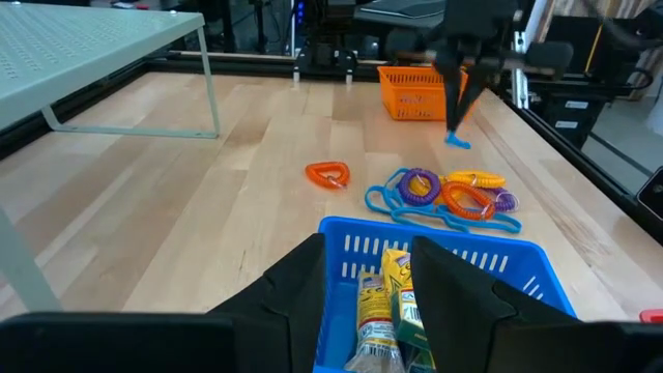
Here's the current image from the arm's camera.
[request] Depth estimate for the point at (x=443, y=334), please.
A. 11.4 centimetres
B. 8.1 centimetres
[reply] B. 8.1 centimetres
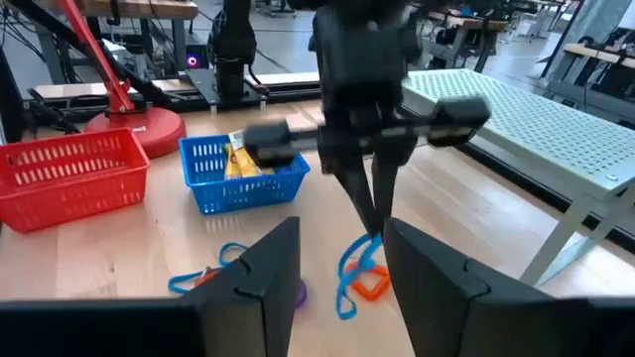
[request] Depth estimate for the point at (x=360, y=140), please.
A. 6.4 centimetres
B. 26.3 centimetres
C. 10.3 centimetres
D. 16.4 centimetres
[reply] B. 26.3 centimetres
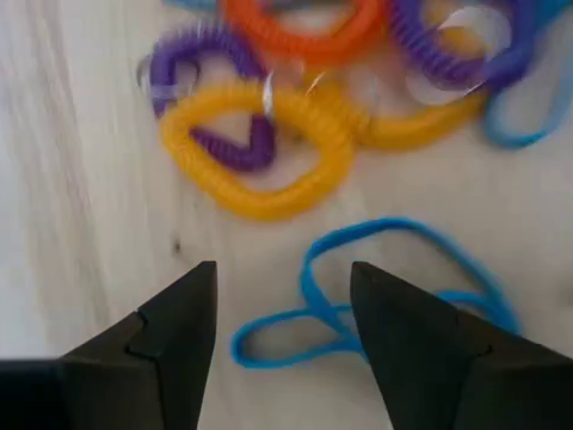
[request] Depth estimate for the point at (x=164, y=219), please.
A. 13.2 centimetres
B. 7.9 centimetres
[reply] A. 13.2 centimetres
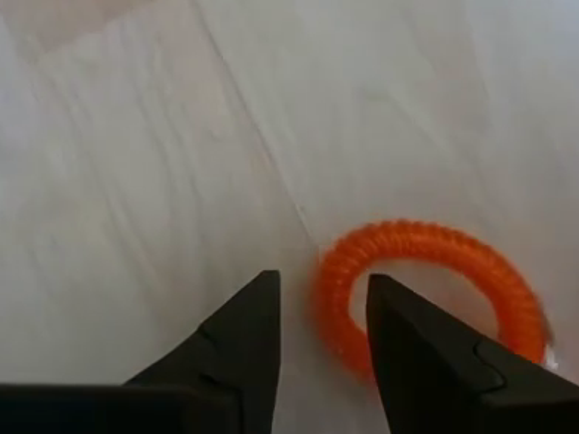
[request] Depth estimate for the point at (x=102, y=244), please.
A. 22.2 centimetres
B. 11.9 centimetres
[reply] B. 11.9 centimetres
